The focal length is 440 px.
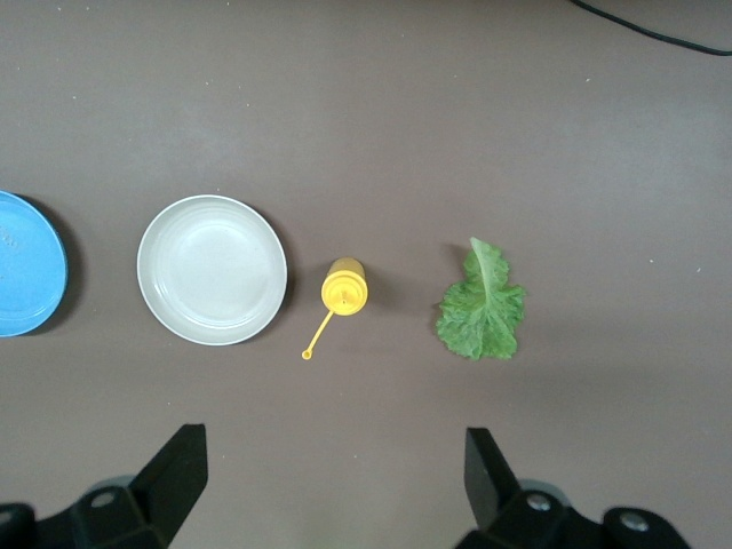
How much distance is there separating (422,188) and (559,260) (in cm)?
20.7

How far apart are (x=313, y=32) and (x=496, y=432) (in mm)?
590

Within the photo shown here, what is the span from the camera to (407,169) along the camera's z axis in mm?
575

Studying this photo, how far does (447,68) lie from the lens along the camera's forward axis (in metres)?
0.555

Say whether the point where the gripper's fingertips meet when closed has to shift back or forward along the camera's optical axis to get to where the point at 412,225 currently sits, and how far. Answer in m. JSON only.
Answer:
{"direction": "forward", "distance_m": 0.423}

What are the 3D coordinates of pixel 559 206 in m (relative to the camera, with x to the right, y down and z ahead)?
(0.250, -0.092, 0.577)

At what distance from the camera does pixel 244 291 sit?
23.56 inches

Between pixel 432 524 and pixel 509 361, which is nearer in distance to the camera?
pixel 509 361

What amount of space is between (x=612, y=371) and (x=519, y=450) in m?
0.170

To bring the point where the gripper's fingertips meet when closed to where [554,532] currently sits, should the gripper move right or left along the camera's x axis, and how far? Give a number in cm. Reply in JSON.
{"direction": "right", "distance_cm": 5.1}

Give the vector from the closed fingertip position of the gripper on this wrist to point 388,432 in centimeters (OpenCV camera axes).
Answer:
(3.9, 16.3, 46.6)

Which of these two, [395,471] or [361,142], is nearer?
[361,142]

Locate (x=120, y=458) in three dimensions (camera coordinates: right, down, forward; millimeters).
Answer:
(-366, 268, 646)

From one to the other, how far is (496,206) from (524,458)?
0.360m

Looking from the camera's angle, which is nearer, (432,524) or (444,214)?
(444,214)

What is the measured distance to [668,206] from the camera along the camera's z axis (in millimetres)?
573

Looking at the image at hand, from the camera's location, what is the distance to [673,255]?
1.911ft

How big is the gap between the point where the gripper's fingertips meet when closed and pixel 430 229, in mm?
449

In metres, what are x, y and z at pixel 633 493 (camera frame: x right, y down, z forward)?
(0.382, 0.314, 0.633)

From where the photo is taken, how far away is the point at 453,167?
57.4 cm

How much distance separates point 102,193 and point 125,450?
0.370 m

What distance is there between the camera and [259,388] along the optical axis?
625 mm

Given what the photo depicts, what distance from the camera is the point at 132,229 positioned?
0.596 metres

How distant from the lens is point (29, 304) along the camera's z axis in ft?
1.980

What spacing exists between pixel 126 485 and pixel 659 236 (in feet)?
2.146
